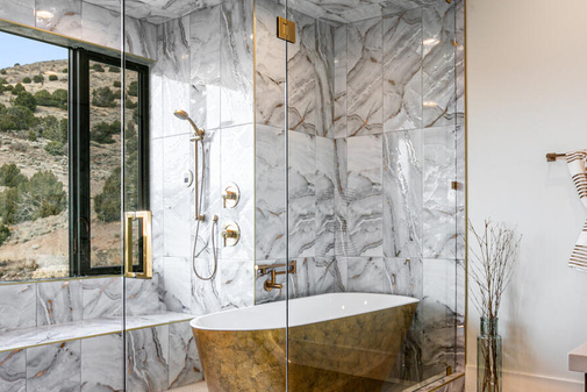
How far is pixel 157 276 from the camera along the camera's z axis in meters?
2.06

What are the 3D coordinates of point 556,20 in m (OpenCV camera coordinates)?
(1.58, -1.04, 3.44)

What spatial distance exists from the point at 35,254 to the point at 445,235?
243cm

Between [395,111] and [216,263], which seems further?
[395,111]

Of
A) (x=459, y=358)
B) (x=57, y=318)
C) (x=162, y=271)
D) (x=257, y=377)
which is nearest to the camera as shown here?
(x=162, y=271)

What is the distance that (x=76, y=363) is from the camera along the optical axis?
2.80 m

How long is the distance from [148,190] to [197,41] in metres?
0.62

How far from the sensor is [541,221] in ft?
11.2

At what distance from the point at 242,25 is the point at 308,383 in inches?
63.1

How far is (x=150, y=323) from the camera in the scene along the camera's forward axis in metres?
2.02

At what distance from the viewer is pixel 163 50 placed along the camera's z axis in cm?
209

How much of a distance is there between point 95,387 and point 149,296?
0.81m

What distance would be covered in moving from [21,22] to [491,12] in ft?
9.13

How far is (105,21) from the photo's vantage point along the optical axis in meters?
2.07

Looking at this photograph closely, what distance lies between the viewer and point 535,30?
352 cm

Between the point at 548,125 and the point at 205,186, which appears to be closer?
the point at 205,186

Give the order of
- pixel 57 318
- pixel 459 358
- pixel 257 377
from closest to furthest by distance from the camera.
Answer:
pixel 257 377 → pixel 57 318 → pixel 459 358

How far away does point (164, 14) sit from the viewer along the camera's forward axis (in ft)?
6.81

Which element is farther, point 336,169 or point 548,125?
point 548,125

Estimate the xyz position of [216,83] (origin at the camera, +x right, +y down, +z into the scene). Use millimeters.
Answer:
(-302, -440, 2290)

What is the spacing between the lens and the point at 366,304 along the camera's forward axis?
297cm

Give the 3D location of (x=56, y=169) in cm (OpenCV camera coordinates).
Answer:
(-120, -13, 293)

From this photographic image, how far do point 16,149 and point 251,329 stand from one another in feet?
5.80
